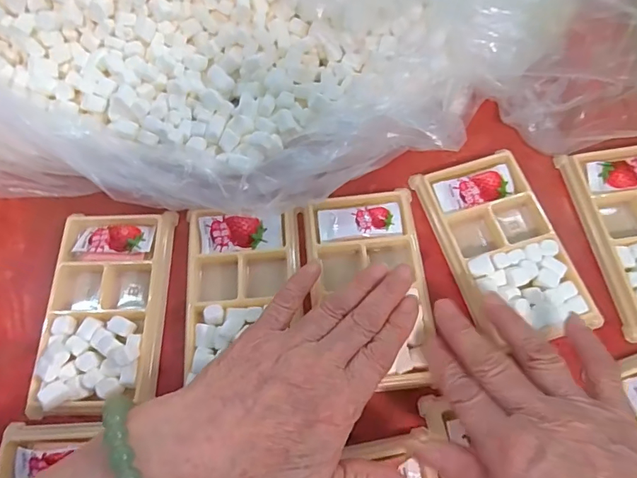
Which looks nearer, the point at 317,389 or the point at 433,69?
the point at 317,389

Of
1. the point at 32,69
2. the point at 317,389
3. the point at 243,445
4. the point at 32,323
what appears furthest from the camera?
the point at 32,69

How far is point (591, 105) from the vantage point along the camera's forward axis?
1.065 feet

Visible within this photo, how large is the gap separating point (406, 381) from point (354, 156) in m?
0.155

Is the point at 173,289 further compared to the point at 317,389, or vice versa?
the point at 173,289

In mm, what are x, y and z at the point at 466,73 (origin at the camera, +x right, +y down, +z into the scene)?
(102, -114, 305)

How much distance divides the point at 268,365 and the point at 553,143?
0.874ft

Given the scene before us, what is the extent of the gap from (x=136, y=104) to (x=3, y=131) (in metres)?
0.087

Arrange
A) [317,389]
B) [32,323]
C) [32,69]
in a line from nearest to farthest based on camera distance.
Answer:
[317,389] < [32,323] < [32,69]

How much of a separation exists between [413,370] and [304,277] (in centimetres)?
8.9

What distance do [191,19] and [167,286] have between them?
218mm

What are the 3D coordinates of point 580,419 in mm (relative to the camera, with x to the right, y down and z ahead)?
(115, 80, 196)

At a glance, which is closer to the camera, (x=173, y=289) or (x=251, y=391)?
(x=251, y=391)

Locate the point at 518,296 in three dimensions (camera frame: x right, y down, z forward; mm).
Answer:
(128, 37, 284)

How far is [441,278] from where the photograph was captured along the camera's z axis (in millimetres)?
304

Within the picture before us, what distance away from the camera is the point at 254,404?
21.0 centimetres

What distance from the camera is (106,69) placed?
1.127 ft

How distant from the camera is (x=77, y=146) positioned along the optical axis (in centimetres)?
30.5

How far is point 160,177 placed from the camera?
30.2cm

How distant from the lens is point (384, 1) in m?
0.319

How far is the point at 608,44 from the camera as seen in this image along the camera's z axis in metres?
0.316

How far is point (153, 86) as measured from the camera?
0.346 meters
